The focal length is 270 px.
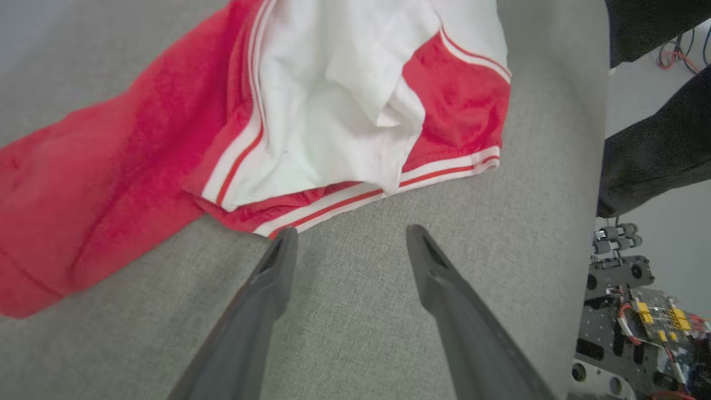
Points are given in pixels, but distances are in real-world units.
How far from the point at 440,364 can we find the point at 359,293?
0.238ft

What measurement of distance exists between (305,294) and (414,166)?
0.384ft

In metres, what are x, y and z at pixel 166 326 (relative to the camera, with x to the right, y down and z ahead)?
(-0.109, 0.080, 0.157)

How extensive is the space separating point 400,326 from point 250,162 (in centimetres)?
14.1

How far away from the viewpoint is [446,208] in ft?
0.709

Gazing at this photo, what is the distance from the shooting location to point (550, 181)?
24.4 cm

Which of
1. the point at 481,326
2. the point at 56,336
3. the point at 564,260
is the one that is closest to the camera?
the point at 481,326

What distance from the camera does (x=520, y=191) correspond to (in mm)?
235

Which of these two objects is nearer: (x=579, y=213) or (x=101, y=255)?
(x=101, y=255)

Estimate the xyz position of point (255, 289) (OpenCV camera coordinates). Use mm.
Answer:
(-27, 27, 75)

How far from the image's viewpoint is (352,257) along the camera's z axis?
0.616 ft

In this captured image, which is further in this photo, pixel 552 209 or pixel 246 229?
pixel 552 209

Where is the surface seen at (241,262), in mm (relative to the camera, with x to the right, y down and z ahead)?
(-72, 46, 175)

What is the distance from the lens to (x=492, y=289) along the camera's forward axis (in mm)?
205

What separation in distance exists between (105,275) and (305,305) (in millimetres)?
121

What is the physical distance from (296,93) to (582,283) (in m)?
0.274

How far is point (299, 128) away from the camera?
16.0 cm

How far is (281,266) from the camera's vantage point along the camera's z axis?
0.279ft

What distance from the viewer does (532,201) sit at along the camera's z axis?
9.22 inches

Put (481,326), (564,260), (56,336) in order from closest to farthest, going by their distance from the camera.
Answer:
(481,326), (56,336), (564,260)

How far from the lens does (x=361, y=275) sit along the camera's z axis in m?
0.185

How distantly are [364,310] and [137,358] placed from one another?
0.440 ft
